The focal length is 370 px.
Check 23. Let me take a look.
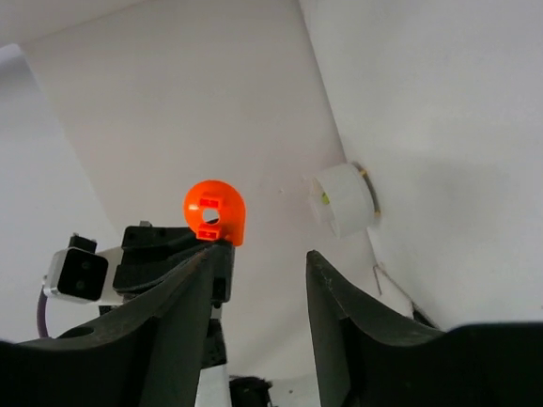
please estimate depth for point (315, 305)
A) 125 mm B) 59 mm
A
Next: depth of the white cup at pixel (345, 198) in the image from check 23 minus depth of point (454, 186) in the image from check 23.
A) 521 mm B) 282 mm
B
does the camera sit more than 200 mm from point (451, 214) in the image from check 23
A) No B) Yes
B
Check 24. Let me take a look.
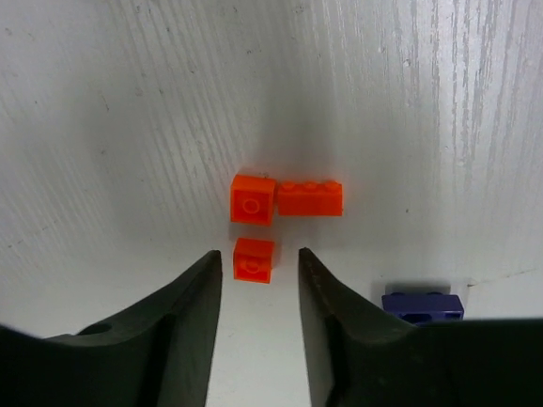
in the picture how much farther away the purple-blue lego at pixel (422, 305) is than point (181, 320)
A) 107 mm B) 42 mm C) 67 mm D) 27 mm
C
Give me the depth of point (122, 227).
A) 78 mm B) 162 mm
B
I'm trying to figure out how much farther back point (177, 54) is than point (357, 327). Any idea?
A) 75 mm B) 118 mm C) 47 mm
C
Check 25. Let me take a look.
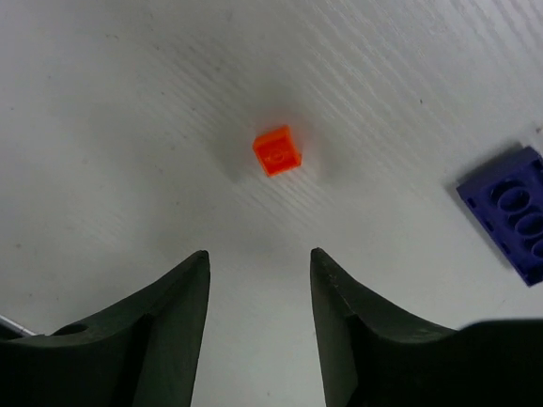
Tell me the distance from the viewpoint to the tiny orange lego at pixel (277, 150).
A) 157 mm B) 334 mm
A
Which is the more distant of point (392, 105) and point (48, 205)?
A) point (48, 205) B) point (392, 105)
A
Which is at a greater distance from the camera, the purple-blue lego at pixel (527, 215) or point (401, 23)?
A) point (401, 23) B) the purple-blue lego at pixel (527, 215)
B
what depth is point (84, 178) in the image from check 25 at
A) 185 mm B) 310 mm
A
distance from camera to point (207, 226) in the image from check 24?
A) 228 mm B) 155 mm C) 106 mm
B
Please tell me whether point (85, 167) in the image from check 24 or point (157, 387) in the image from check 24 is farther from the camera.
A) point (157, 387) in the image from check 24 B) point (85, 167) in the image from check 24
B
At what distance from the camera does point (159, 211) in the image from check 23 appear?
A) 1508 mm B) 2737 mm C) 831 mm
C
